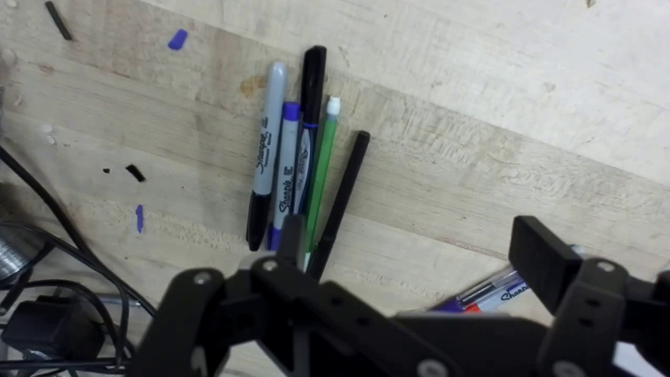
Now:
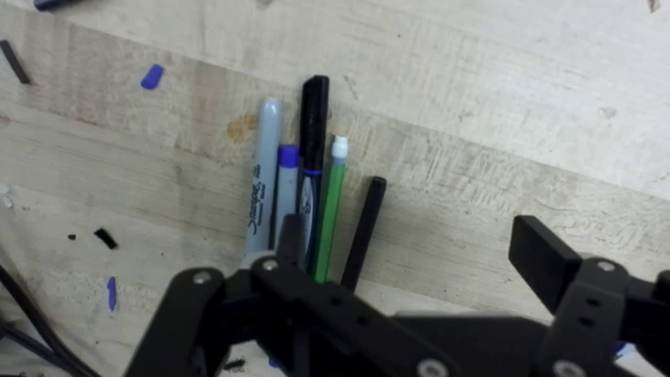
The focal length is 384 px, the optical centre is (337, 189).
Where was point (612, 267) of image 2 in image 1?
on the gripper
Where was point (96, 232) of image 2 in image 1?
[127, 167]
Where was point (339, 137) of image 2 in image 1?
[333, 97]
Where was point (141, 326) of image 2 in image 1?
[164, 246]
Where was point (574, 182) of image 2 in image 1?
[520, 142]
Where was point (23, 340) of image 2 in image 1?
[73, 252]
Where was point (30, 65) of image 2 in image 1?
[71, 24]
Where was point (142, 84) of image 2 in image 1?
[169, 45]
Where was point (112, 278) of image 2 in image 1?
[140, 206]
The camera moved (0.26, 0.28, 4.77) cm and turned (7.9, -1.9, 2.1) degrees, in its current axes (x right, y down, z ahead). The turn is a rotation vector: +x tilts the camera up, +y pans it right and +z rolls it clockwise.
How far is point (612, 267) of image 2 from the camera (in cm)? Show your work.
Match in image 1: it moves with the camera, so can't triangulate
Estimated depth ≈ 11.5 cm
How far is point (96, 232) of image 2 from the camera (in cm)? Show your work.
Match in image 1: (127, 167)
Lens distortion: small
Without the rotation = (127, 167) rotated by (-7.9, 1.9, -2.1) degrees = (143, 227)
Disparity in x = 143 - 96 = 47 px
Pixels from centre = 143 - 337 = -194 px
Depth = (focal length * move right - pixels from centre * move ahead) / disparity = (384 * 0.26 - (-194) * 4.77) / 47 = (99.84 - (-925.38)) / 47 = 1025.22 / 47 = 21.8 cm
